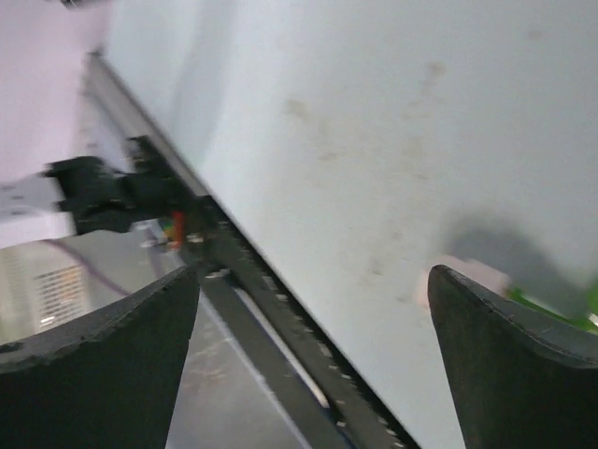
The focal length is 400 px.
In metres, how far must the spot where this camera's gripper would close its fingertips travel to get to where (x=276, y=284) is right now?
0.325

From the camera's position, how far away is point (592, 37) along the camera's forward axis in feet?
0.777

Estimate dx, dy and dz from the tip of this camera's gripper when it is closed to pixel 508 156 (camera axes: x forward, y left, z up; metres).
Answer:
(0.131, -0.145, 0.066)

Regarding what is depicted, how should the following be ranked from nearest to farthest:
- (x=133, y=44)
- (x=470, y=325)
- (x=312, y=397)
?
1. (x=470, y=325)
2. (x=312, y=397)
3. (x=133, y=44)

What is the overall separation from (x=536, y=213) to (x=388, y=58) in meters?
0.168

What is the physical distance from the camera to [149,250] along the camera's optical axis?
64.6 centimetres

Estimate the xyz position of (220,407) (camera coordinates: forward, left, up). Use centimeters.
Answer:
(58.9, 11.5, -26.7)

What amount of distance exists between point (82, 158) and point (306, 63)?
0.987ft

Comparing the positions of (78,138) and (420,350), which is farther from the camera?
(78,138)

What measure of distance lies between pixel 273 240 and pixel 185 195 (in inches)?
6.41

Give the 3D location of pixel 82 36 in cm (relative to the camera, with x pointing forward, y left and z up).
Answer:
(66.2, 35.2, 30.5)

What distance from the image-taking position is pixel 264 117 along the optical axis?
43.4cm

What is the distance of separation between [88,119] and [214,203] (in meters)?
0.367

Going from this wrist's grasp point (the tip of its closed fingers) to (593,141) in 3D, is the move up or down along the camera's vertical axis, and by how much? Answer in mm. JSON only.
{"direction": "up", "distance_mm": 70}

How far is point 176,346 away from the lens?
130mm

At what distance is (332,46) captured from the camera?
1.192 feet

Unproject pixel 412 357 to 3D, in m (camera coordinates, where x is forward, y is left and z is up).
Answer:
(0.362, -0.104, -0.121)

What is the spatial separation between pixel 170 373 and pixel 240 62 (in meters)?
0.391

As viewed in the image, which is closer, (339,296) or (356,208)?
(356,208)

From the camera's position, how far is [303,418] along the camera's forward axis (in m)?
0.469

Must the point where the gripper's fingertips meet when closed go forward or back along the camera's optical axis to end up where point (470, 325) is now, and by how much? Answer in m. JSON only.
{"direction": "back", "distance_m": 0.043}

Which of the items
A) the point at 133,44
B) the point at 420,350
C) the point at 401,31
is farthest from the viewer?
the point at 133,44

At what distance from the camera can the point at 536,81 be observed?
0.261 meters

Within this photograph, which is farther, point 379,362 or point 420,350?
point 379,362

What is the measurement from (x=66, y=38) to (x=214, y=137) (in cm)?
36.1

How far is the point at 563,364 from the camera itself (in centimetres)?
6.5

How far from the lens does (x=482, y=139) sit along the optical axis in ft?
0.952
